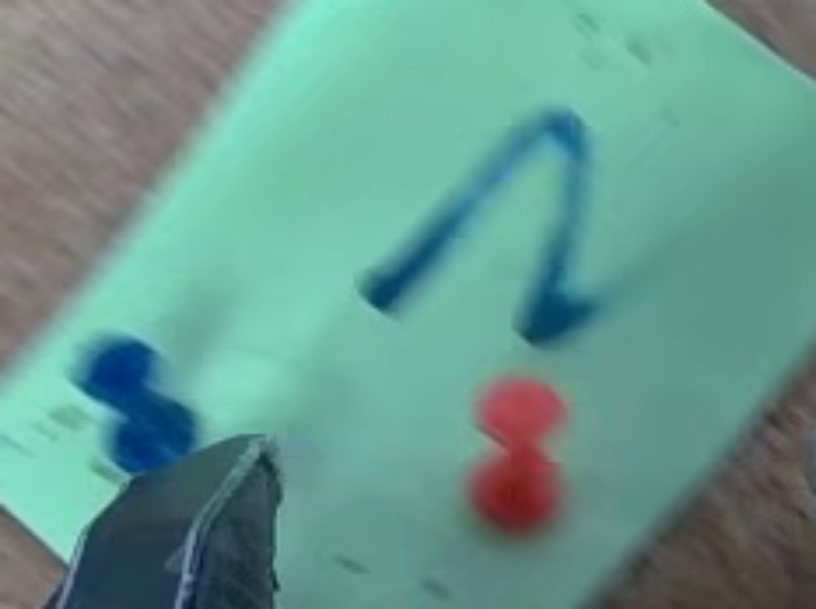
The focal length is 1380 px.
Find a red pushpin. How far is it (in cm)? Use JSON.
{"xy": [509, 453], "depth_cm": 10.9}
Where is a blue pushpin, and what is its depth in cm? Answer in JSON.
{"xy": [131, 393], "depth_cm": 11.4}
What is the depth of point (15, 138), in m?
0.128
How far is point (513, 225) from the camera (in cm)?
11.8
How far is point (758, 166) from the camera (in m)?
0.118
